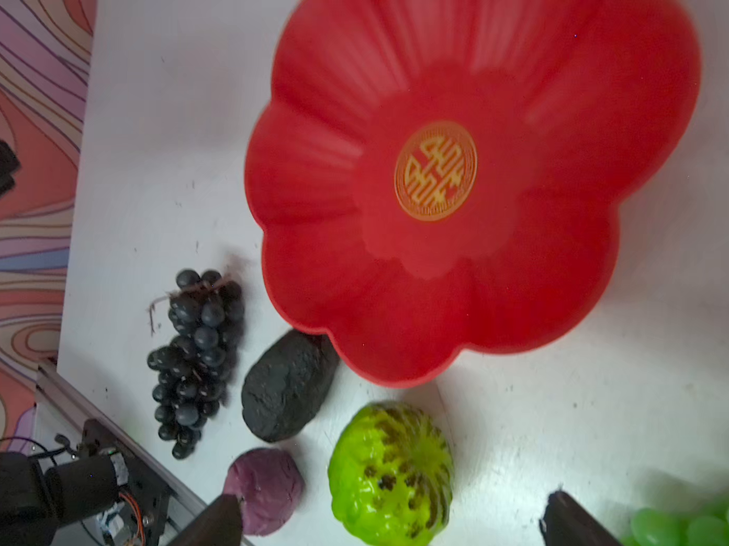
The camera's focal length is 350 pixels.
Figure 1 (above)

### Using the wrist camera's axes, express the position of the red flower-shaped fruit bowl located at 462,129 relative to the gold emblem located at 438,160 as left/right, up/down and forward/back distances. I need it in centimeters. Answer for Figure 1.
1.5 cm right / 1.6 cm up / 0.8 cm back

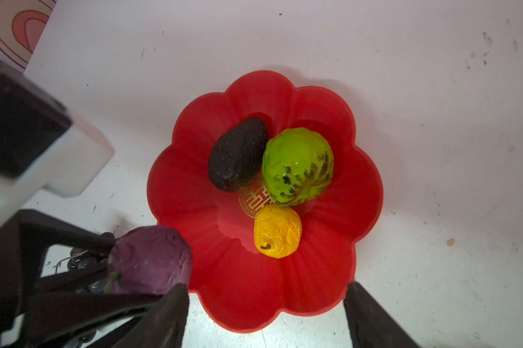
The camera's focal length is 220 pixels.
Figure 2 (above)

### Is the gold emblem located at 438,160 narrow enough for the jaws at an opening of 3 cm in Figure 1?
no

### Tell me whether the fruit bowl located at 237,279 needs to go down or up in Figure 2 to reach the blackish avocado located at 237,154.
up

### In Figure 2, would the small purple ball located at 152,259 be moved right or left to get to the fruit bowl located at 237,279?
right

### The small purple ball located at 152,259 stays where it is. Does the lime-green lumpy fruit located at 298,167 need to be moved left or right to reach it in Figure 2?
left

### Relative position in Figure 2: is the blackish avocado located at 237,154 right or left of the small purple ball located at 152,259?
right

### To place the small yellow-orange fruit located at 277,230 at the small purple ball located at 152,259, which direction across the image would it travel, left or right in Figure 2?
left

